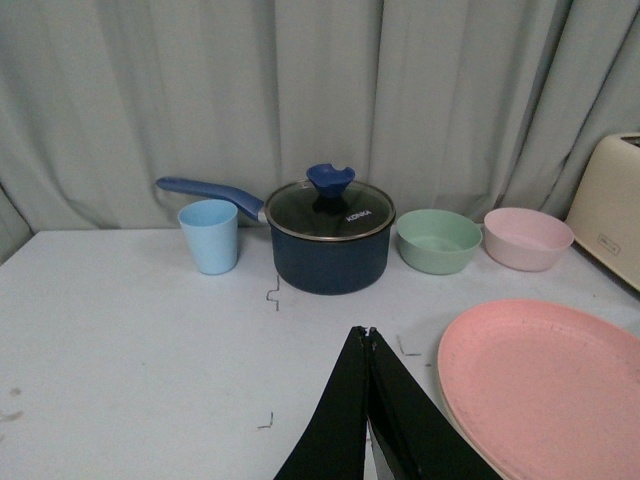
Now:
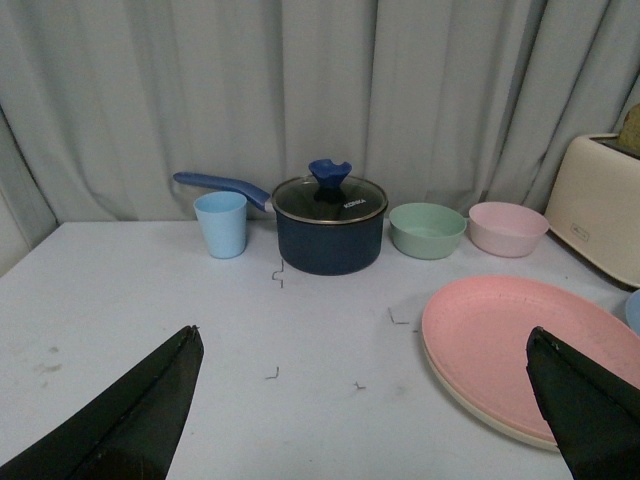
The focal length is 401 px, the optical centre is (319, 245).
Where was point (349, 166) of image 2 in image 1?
[352, 172]
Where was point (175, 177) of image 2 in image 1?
[158, 183]
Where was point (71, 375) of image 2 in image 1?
[33, 425]
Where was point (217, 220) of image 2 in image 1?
[205, 234]
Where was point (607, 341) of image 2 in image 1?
out of view
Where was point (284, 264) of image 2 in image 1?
[280, 281]
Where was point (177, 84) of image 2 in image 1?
[156, 79]
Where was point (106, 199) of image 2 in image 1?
[83, 206]
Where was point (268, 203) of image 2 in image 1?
[262, 213]
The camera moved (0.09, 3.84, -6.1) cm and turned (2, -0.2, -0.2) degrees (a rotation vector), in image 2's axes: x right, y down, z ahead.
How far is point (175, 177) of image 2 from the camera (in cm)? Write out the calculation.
In image 1: (158, 183)
Lens distortion: small
Without the rotation = (158, 183) rotated by (-2, 0.2, 0.2) degrees = (161, 197)
Parallax in y = 197 − 177 = 20 px
Pixels from centre = 197 − 245 = -48 px
Depth = (focal length × move down − pixels from centre × move ahead) ÷ parallax = (401 × 3.84 − (-48) × (-6.1)) ÷ 20 = (1539.84 − 292.8) ÷ 20 = 1247.04 ÷ 20 = 62.4 cm
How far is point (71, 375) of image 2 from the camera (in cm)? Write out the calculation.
In image 1: (33, 425)
Lens distortion: small
Without the rotation = (33, 425) rotated by (-2, 0.2, 0.2) degrees = (30, 441)
Parallax in y = 441 − 375 = 66 px
Pixels from centre = 441 − 245 = 196 px
Depth = (focal length × move down − pixels from centre × move ahead) ÷ parallax = (401 × 3.84 − 196 × (-6.1)) ÷ 66 = (1539.84 − (-1195.6)) ÷ 66 = 2735.44 ÷ 66 = 41.4 cm
